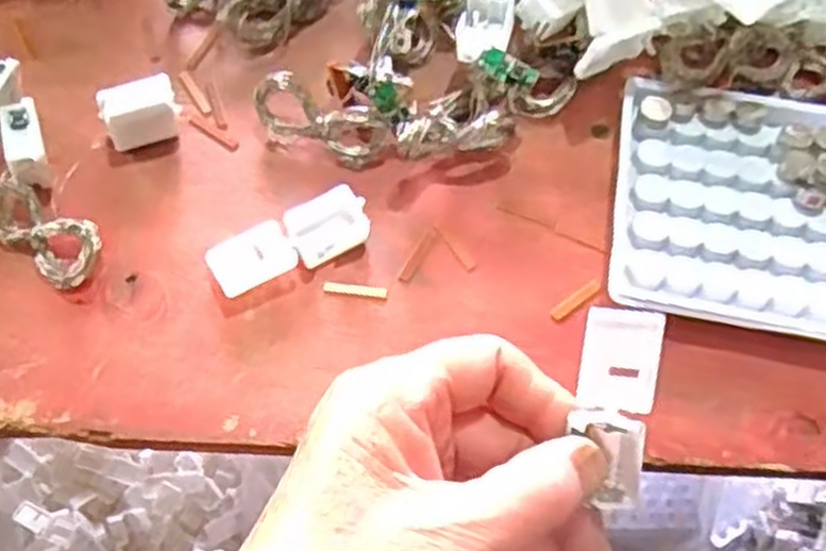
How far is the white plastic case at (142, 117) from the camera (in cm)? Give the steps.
Opposite edges: (105, 130), (180, 107)
True size ≈ 2.9 cm
Size in the image = √((180 − 105)² + (130 − 107)²) = 78 px
Focal length ≈ 850 px
Distance = focal length × true size / size in the image = 850 × 2.9 / 78 = 31.6 cm
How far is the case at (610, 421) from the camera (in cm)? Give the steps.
Opposite edges: (631, 309), (600, 510)
True size ≈ 5.5 cm
Size in the image = √((631 − 600)² + (510 − 309)²) = 203 px
Distance = focal length × true size / size in the image = 850 × 5.5 / 203 = 23.0 cm
